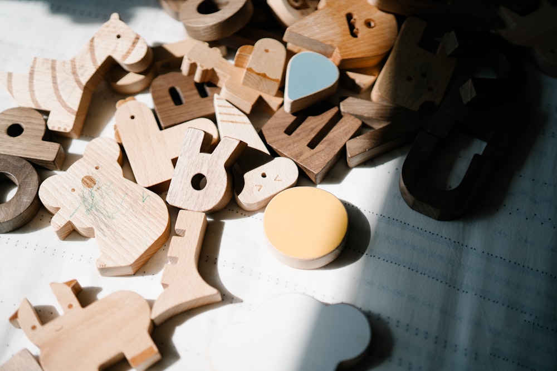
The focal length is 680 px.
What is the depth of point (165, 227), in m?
0.334
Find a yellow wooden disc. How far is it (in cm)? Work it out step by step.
Pixel: (306, 224)
Edges: (265, 210), (343, 238)
Size in pixels = √((343 - 265)² + (238 - 210)²) = 83 px
Actual size ≈ 4.0 cm
Depth = focal length · actual size / size in pixels = 680 · 4.0 / 83 = 32.8 cm
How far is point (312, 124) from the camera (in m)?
0.363
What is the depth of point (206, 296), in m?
0.316
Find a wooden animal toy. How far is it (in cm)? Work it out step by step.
Pixel: (107, 208)
Edges: (69, 167), (150, 256)
Size in pixels = √((150 - 69)² + (256 - 167)²) = 120 px
Actual size ≈ 6.0 cm
Depth = focal length · actual size / size in pixels = 680 · 6.0 / 120 = 34.0 cm
